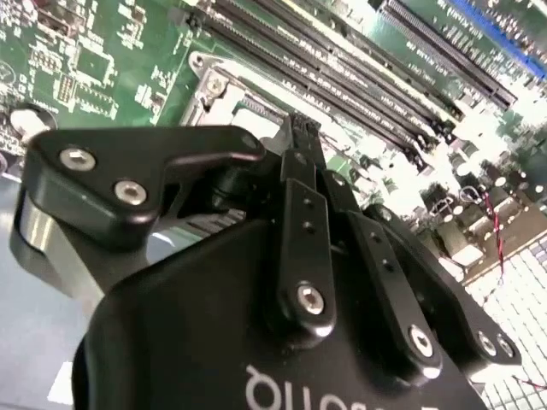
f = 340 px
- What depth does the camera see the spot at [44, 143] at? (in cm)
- 7.2 centimetres
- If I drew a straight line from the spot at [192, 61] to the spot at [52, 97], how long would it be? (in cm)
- 8.1 centimetres
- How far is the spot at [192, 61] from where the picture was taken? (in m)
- 0.168 metres
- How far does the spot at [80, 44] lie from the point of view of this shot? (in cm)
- 16.4 centimetres
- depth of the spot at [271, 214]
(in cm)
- 10.1 centimetres
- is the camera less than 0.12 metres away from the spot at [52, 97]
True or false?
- False
